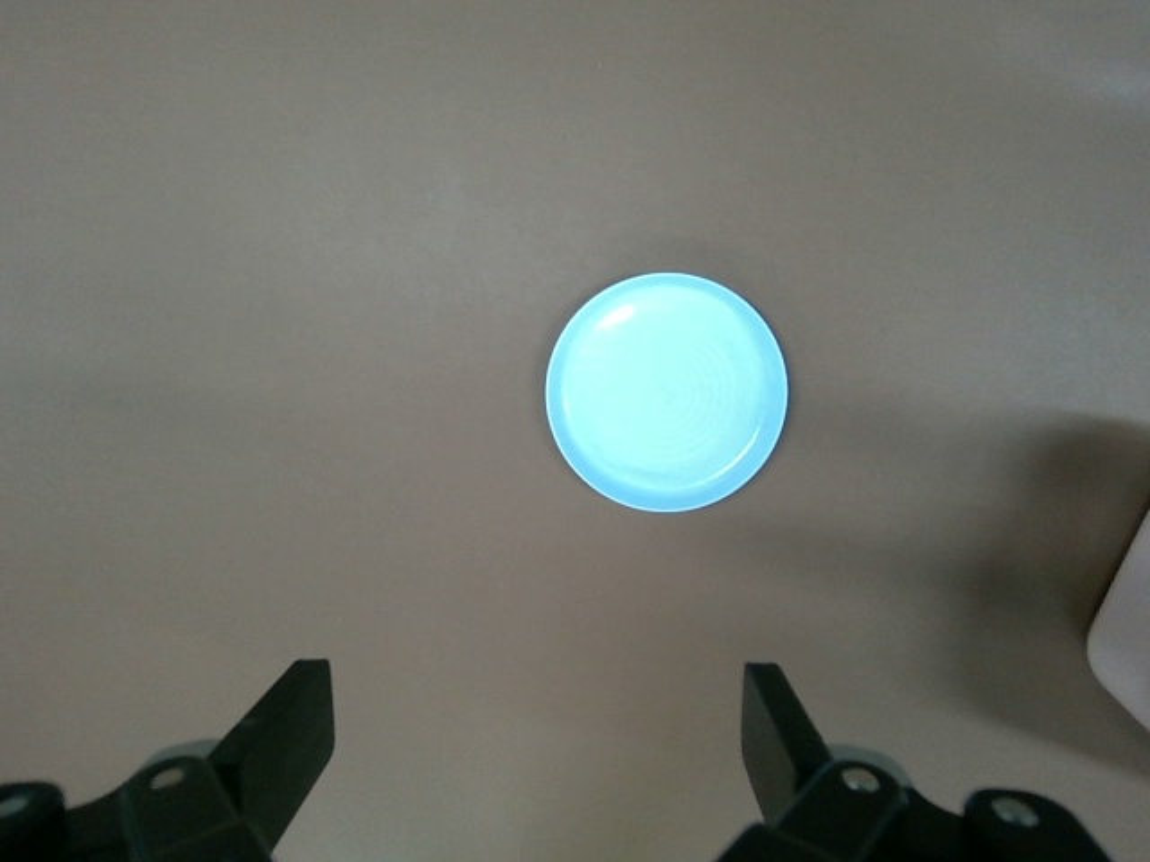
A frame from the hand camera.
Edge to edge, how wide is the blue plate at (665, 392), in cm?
18.7 cm
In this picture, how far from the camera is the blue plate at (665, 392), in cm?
54.8 cm
